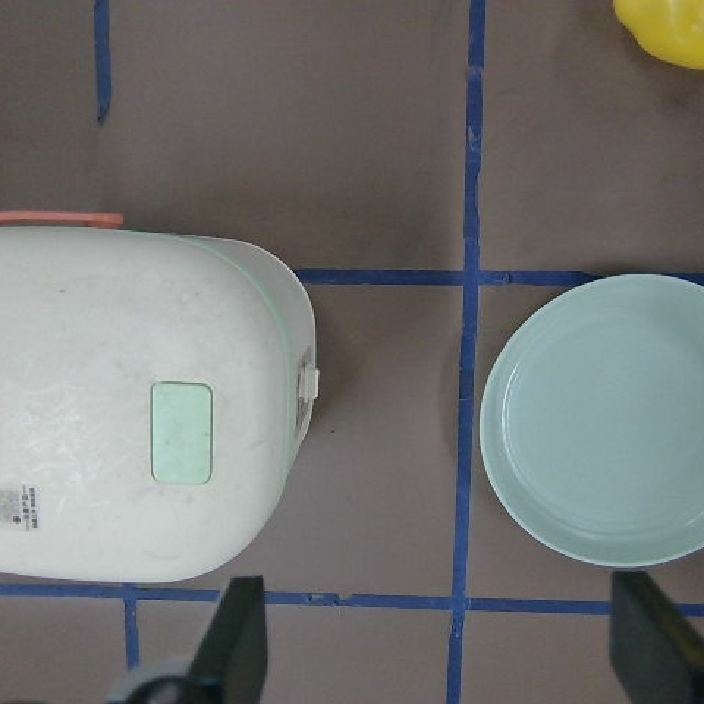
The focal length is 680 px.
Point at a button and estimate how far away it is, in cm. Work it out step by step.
Pixel: (181, 407)
Edges: (181, 383), (181, 483)
Size in pixels = 483 - 383 = 100 px
Real size ≈ 4.4 cm
Distance = focal length × real size / size in pixels = 680 × 4.4 / 100 = 29.9 cm
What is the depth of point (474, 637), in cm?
50.1
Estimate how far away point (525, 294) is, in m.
0.456
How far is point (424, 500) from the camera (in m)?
0.484
